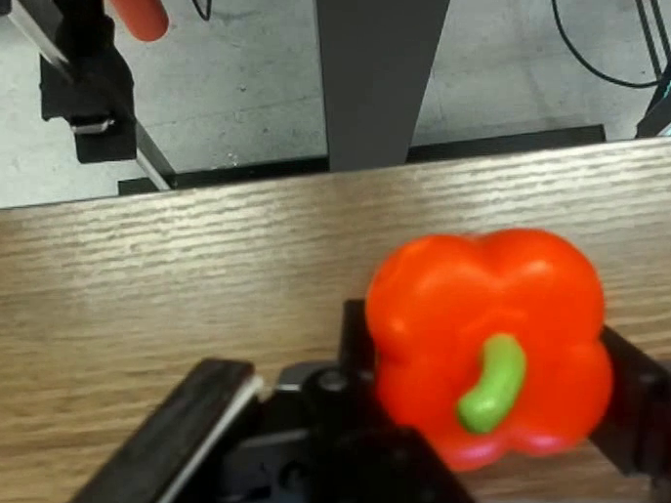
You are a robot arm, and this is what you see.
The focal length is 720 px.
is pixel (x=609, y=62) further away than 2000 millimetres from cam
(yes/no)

No

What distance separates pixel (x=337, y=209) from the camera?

Approximately 202 millimetres

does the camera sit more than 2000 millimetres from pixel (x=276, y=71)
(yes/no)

No

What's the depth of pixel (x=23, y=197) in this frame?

Approximately 932 millimetres

